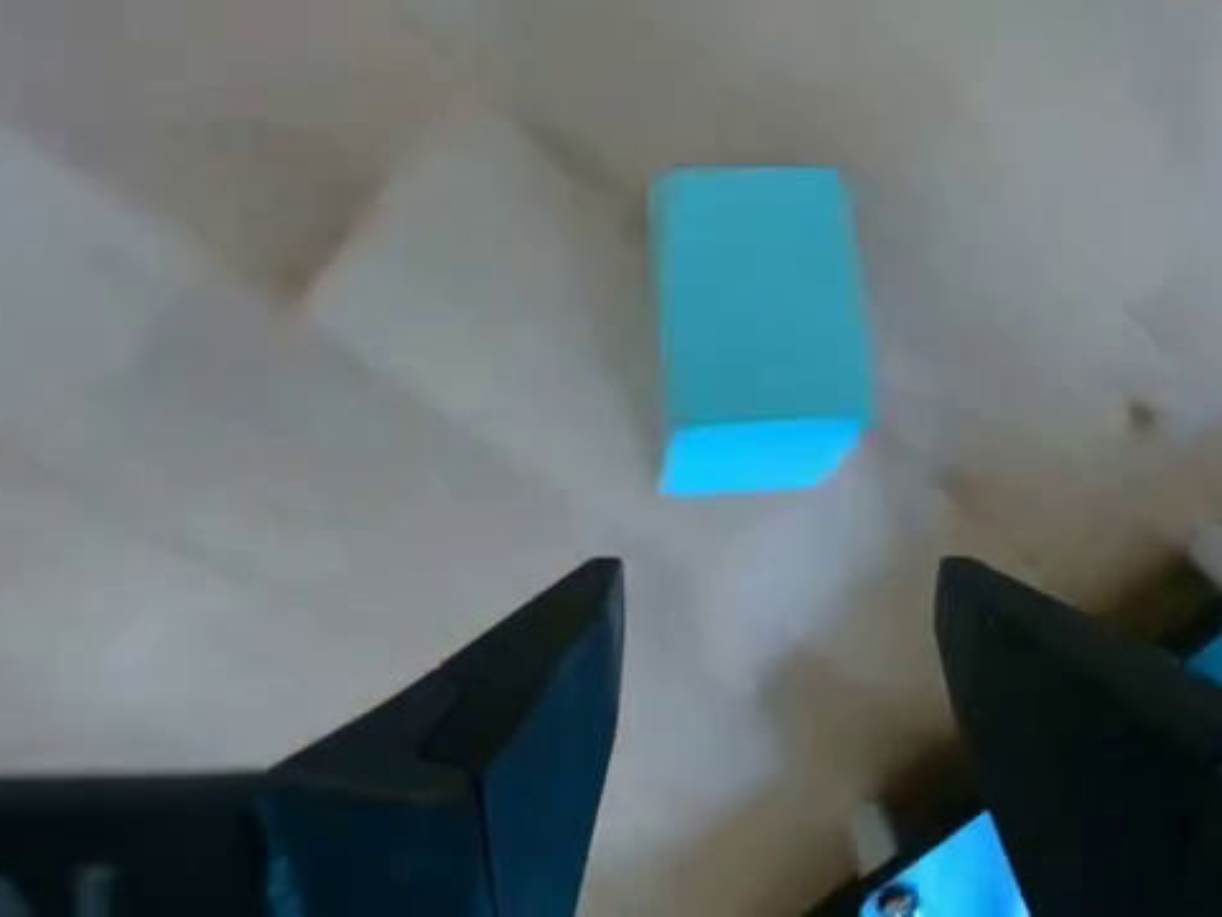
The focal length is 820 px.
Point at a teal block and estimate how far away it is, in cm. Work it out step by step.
Position in the image: (759, 327)
Opposite edges: (661, 333), (867, 327)
Size in the image = sqrt((867 - 661)^2 + (333 - 327)^2) = 206 px
Physical size: about 3.1 cm
Depth = focal length * physical size / size in the image = 820 * 3.1 / 206 = 12.3 cm
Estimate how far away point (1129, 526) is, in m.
0.177
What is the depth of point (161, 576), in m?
0.149
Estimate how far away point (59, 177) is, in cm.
11.5
